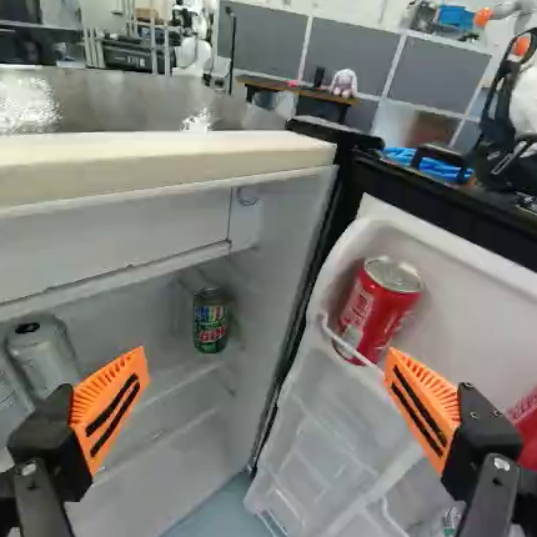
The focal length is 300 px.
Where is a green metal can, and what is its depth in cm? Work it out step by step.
Location: (211, 321)
Edges: (194, 320), (231, 320)
Span in pixels = 231 - 194 = 37 px
Real span ≈ 6.4 cm
Depth = focal length × real span / span in pixels = 300 × 6.4 / 37 = 51.9 cm
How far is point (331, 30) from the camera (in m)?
2.662
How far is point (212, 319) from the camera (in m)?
0.505
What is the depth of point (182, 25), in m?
2.141
